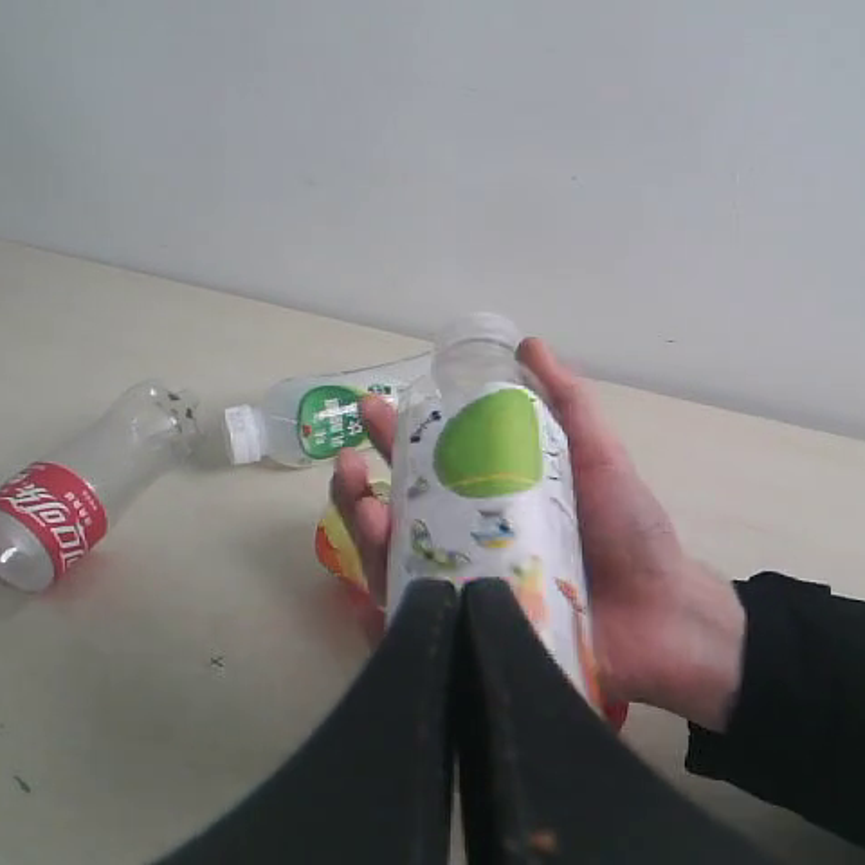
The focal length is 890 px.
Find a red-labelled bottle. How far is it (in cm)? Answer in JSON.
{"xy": [26, 536], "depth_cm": 50.3}
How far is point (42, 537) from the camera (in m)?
0.51
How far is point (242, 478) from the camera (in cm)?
62.7
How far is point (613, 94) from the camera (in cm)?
62.2
